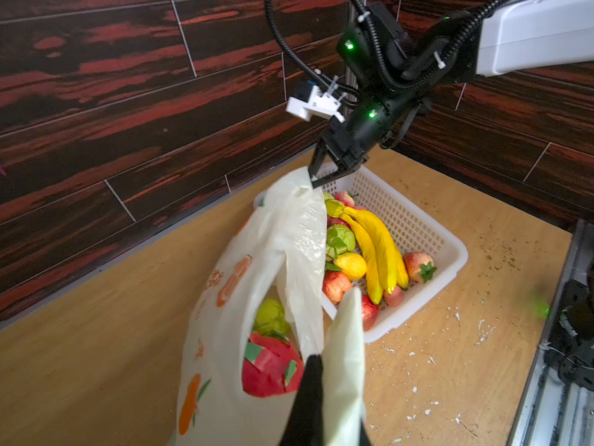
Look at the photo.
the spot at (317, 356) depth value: 3.6 in
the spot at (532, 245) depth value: 20.1 in
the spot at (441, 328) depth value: 16.4 in
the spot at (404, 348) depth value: 15.9 in
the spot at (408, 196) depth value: 25.3 in
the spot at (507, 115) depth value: 22.0 in
